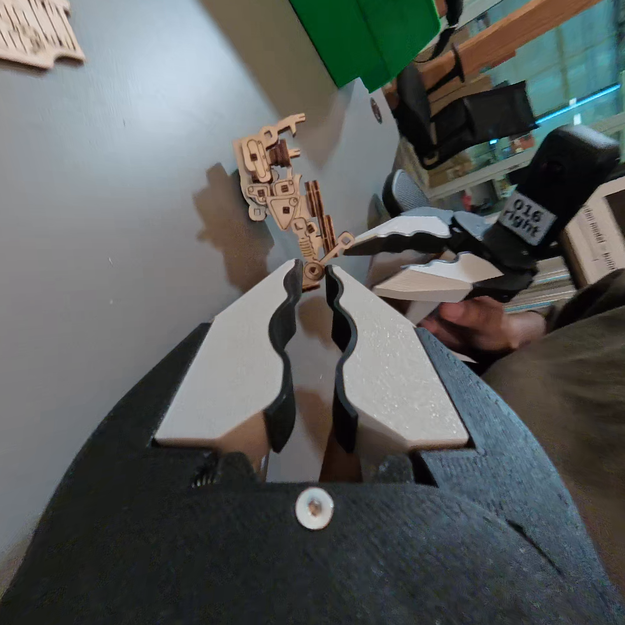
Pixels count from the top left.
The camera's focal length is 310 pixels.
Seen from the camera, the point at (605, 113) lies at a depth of 382 cm.
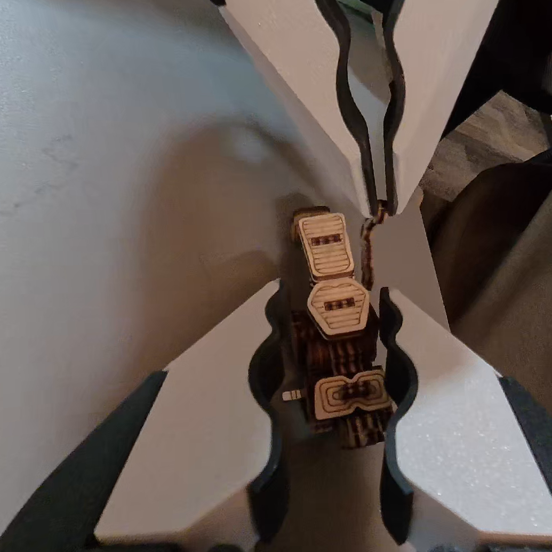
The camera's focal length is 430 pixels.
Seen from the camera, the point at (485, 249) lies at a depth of 29 cm.
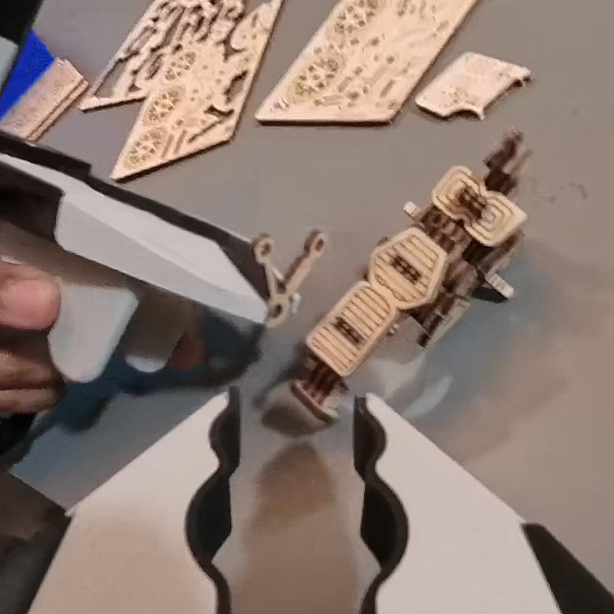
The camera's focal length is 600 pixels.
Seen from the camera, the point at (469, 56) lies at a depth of 27 cm.
